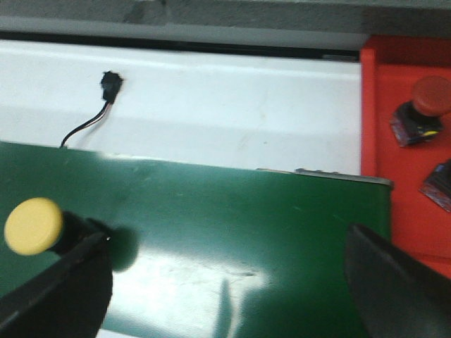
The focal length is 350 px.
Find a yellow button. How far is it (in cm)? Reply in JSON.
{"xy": [33, 227], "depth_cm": 21.1}
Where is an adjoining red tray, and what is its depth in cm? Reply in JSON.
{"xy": [395, 61], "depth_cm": 39.0}
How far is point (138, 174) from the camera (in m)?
0.31
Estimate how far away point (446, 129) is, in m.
0.36
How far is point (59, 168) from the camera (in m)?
0.32
